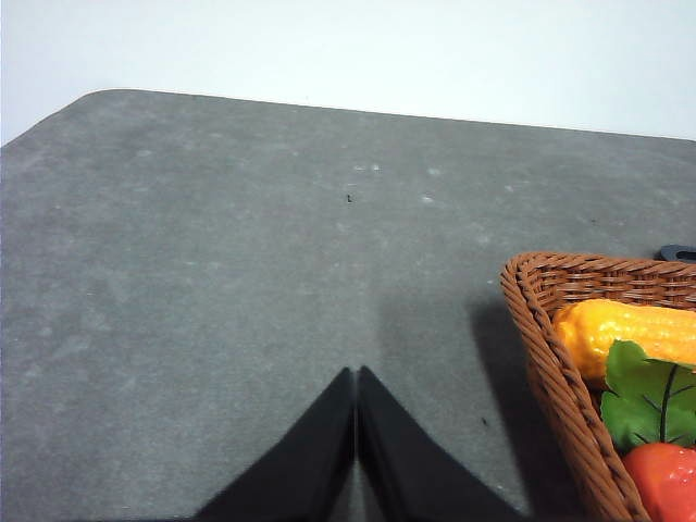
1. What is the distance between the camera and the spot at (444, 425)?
26.3cm.
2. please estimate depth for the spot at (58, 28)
64.8cm.
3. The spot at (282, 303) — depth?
33.5cm.
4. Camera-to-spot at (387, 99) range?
71.4cm.
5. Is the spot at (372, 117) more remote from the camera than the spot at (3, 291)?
Yep.
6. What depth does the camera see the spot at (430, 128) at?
69.0cm.
